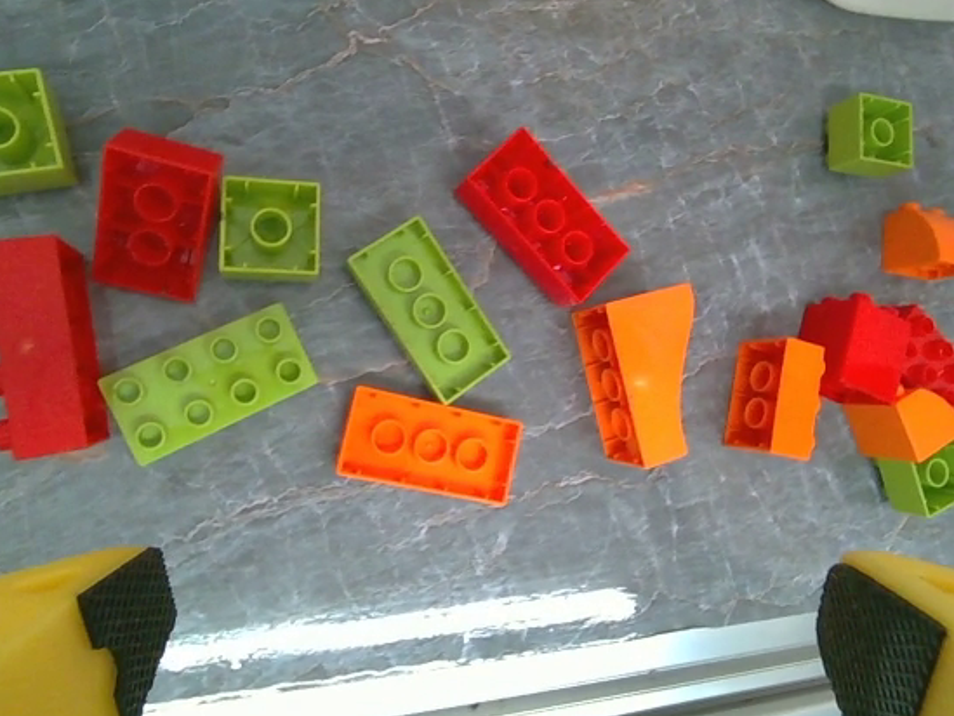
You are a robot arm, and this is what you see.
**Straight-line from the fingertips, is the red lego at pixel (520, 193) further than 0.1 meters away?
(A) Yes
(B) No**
(A)

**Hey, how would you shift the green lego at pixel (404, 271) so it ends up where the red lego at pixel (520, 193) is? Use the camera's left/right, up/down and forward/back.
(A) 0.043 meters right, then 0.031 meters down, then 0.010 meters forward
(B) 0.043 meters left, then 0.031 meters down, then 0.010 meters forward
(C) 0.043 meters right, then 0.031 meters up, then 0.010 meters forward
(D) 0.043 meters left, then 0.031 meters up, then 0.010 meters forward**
(C)

